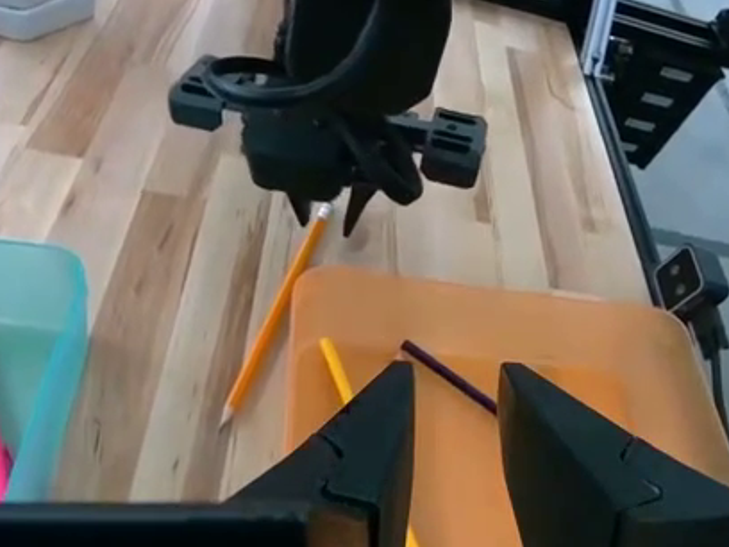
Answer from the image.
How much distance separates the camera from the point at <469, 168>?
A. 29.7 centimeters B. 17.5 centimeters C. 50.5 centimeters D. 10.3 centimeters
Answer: A.
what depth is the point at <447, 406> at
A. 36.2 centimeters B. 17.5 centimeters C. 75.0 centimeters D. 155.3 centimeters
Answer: A.
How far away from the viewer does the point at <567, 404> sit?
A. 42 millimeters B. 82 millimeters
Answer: B.
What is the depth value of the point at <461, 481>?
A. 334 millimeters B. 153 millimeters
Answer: A.
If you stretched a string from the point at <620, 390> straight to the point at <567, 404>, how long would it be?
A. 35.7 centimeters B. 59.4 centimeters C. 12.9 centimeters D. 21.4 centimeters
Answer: A.
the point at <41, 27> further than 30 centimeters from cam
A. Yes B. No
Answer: A.
